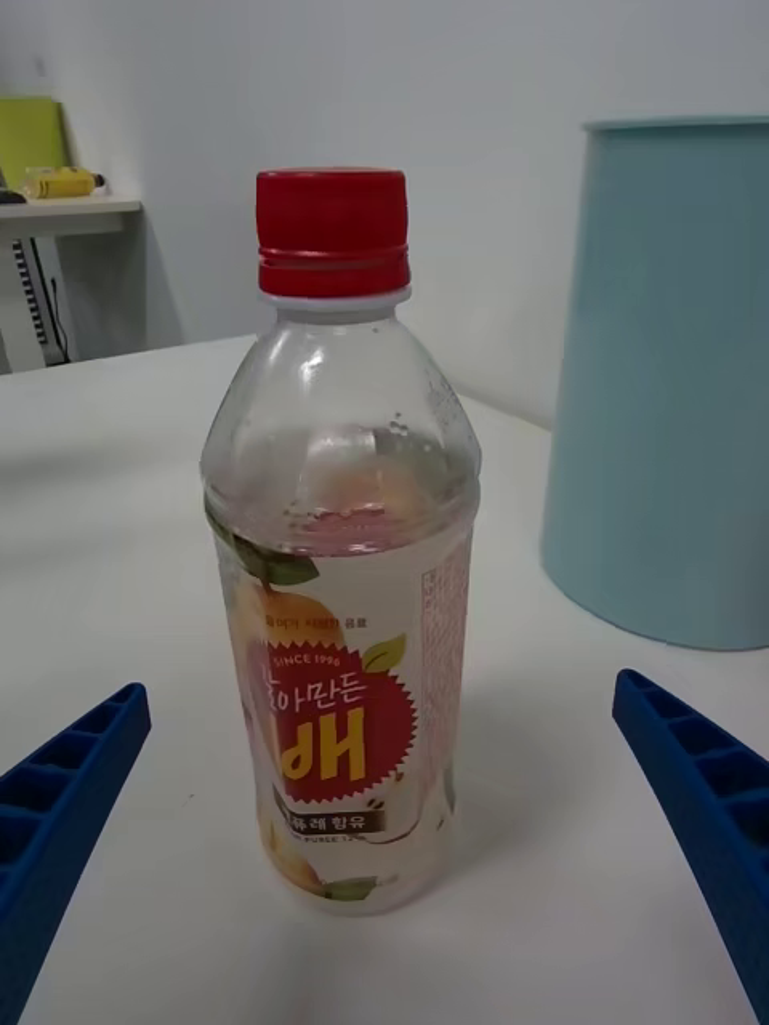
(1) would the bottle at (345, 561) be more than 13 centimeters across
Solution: nope
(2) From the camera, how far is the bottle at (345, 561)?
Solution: roughly 13.2 centimeters
